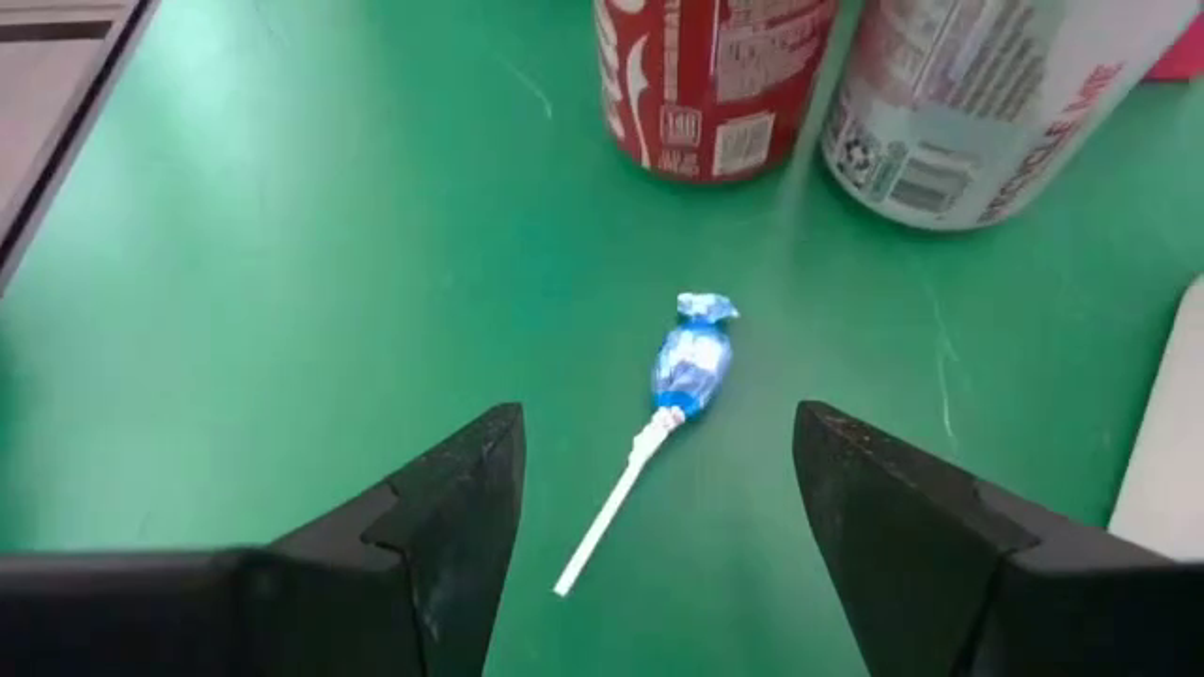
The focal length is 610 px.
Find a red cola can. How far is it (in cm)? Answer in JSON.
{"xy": [717, 85], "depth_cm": 15.6}
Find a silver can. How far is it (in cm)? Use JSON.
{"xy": [979, 104], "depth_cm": 13.7}
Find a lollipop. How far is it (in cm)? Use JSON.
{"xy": [685, 369], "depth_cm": 15.9}
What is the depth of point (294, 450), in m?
0.173
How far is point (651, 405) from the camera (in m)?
0.170
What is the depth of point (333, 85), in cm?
23.7
